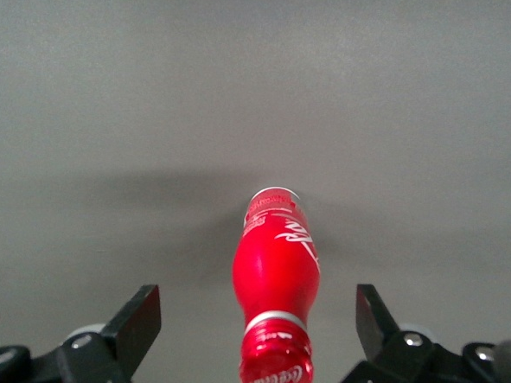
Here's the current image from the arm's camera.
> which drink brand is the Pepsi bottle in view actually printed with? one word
Coca-Cola
> Left/right offset of the coke bottle at [275, 280] with respect to the end effector?
For the fingers to line up with the coke bottle at [275, 280], the hand should shift 0.4 inches to the right.
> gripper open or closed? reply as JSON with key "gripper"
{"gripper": "open"}
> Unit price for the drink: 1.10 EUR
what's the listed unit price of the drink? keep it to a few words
1.10 EUR
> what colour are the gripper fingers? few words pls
mostly black
